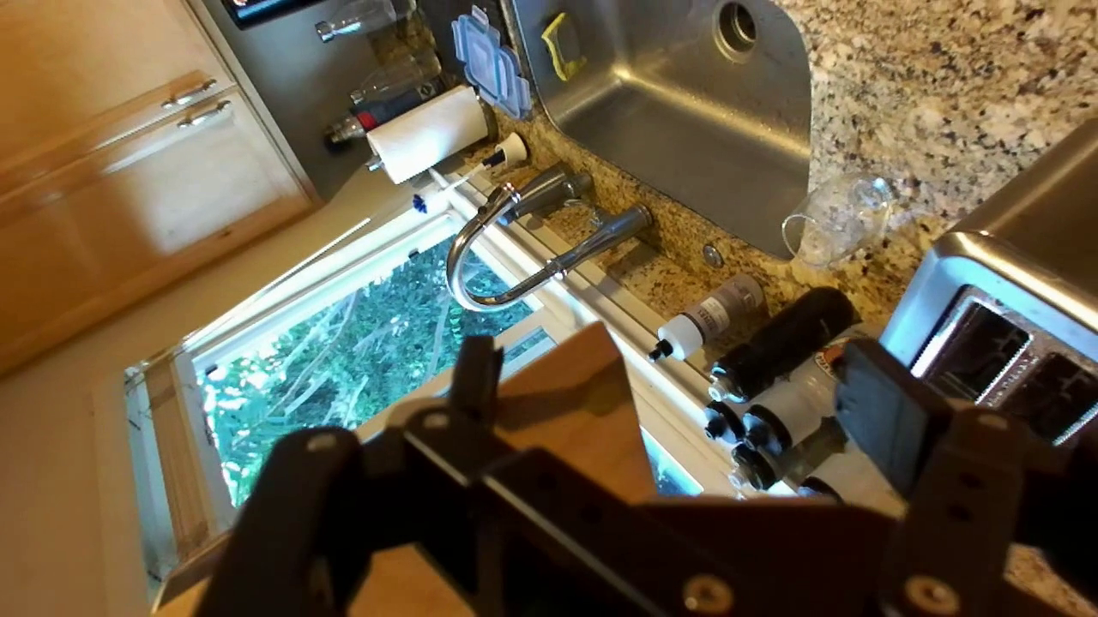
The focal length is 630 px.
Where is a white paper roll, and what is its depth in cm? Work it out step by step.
Location: (443, 125)
Opposite edges: (417, 108), (442, 159)
Size in pixels = sqrt((442 - 417)^2 + (159 - 108)^2) = 57 px
Real size: about 13.7 cm
Distance from the camera = focal length * real size / size in pixels = 630 * 13.7 / 57 = 151.4 cm
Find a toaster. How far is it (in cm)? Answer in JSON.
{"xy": [992, 324], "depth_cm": 46.3}
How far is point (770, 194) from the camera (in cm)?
105.0
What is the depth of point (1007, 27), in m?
0.51
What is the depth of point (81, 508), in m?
1.19
